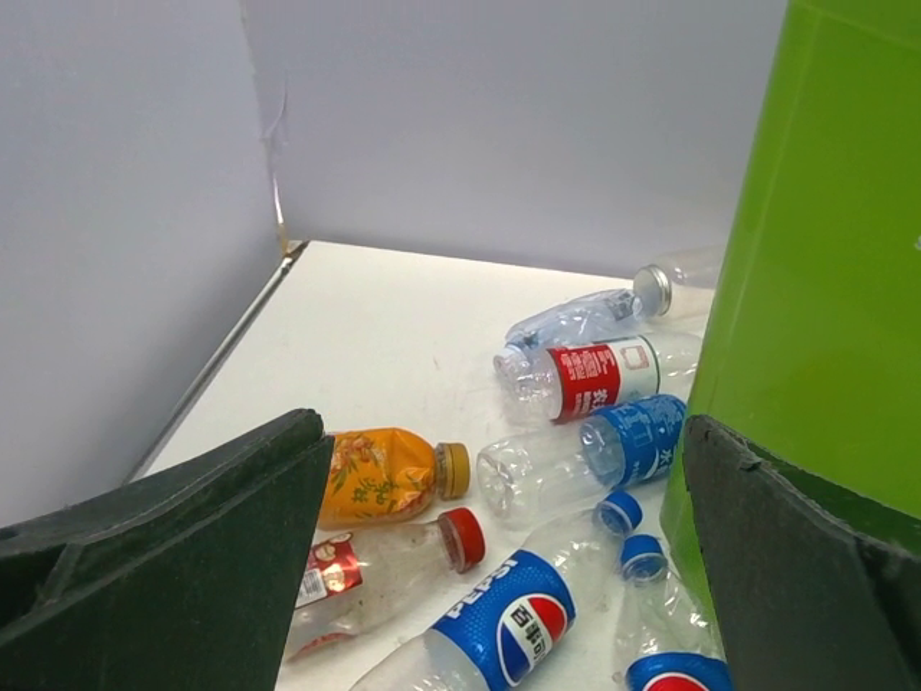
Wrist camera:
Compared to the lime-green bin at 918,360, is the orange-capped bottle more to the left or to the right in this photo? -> Left
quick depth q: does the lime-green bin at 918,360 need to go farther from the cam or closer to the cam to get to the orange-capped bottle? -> Farther
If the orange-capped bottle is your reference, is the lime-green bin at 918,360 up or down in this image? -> Up
